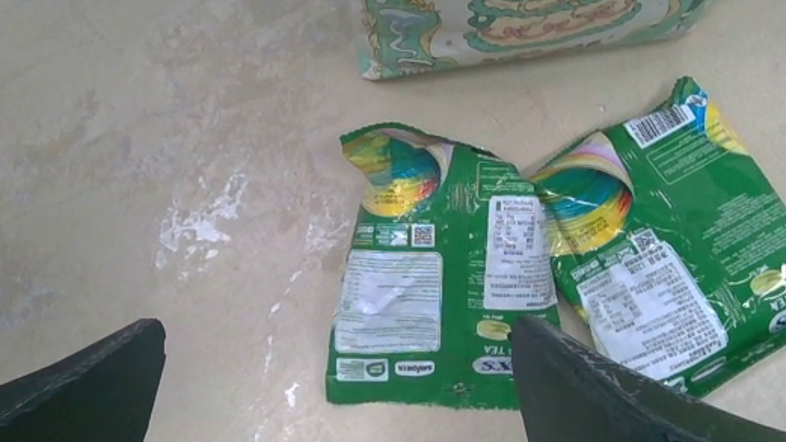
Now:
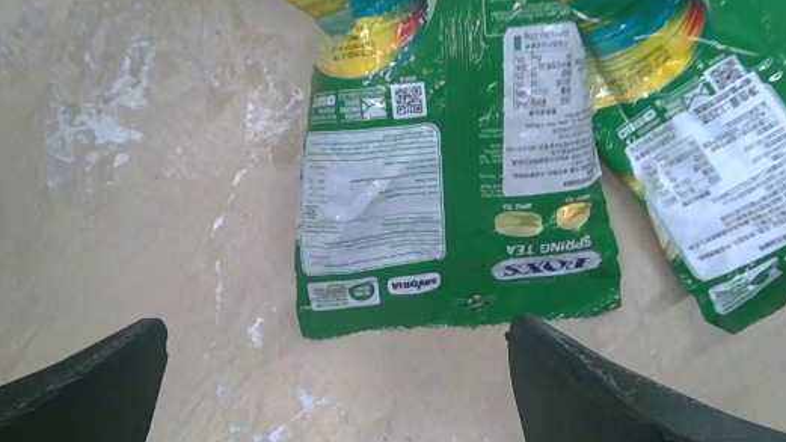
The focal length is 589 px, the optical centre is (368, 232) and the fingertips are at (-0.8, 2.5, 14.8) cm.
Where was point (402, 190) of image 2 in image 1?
[412, 297]
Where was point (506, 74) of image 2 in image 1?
[489, 225]
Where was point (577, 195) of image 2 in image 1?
[536, 313]
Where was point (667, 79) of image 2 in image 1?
[606, 240]
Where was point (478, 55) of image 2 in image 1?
[472, 211]
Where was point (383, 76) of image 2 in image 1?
[407, 217]
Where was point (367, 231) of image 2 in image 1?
[384, 324]
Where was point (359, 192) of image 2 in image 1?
[382, 294]
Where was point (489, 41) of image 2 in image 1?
[480, 202]
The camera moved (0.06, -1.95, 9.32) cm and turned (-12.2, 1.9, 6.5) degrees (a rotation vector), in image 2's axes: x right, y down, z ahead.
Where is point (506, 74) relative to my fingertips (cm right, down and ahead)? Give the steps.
Same point in image 1: (489, 225)
Lens distortion: small
With the camera's turn undone = (489, 225) rotated by (12.2, -1.9, -6.5) degrees = (463, 85)
Shift in x = 463 − 506 = -43 px
Pixels from centre = 463 − 368 = 95 px
Depth = (focal length × move right − pixels from centre × move ahead) / shift = (589 × 0.06 − 95 × 9.32) / (-43) = (35.34 − 885.4) / (-43) = -850.06 / (-43) = 19.8 cm
Right of the camera = (x − centre x) × depth / focal length = (506 − 368) × 19.8 / 589 = 4.6 cm
Down from the camera = (y − centre y) × depth / focal length = (74 − 232) × 19.8 / 589 = -5.3 cm
Offset = (right, down, depth) − fingertips = (4.6, -5.3, 19.8) − (-0.8, 2.5, 14.8) = (5.4, -7.8, 5.0) cm
Between the fingers? no
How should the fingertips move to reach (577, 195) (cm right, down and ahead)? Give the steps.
Same point in image 1: (536, 313)
Lens distortion: small
With the camera's turn undone = (536, 313) rotated by (12.2, -1.9, -6.5) degrees = (515, 169)
Shift in x = 515 − 577 = -62 px
Pixels from centre = 515 − 368 = 147 px
Depth = (focal length × move right − pixels from centre × move ahead) / shift = (589 × 0.06 − 147 × 9.32) / (-62) = (35.34 − 1370.04) / (-62) = -1334.7 / (-62) = 21.5 cm
Right of the camera = (x − centre x) × depth / focal length = (577 − 368) × 21.5 / 589 = 7.6 cm
Down from the camera = (y − centre y) × depth / focal length = (195 − 232) × 21.5 / 589 = -1.4 cm
Offset = (right, down, depth) − fingertips = (7.6, -1.4, 21.5) − (-0.8, 2.5, 14.8) = (8.4, -3.9, 6.7) cm
Between the fingers? no
